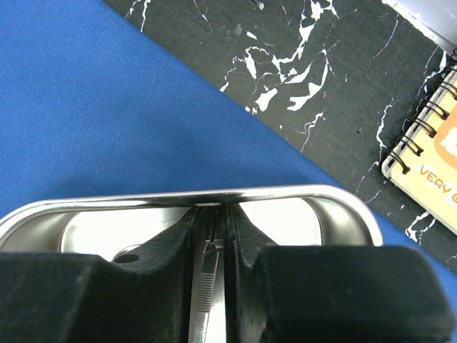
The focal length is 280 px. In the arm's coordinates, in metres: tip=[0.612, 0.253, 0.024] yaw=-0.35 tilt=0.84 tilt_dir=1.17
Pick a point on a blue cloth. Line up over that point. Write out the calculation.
Blue cloth: pixel (105, 117)
Going straight down, the gripper lands at: (213, 205)
Gap right in the image ≈ -0.056 m
Gap up in the image ≈ 0.046 m
Image right, in the arm's axes = (cos(yaw), sin(yaw)) = (cos(-0.35), sin(-0.35)) = (0.939, -0.343)
Image up, in the arm's axes = (-sin(yaw), cos(yaw)) = (0.343, 0.939)
Move = gap right · image right + gap up · image up = -0.056 · (0.939, -0.343) + 0.046 · (0.343, 0.939) = (-0.037, 0.062) m
New position = tip + move = (0.612, 0.253) + (-0.037, 0.062) = (0.575, 0.315) m
Distance to move = √((-0.037)² + 0.062²) = 0.072 m
Already lined up (within 0.02 m)? 0.072 ≥ 0.02, so no
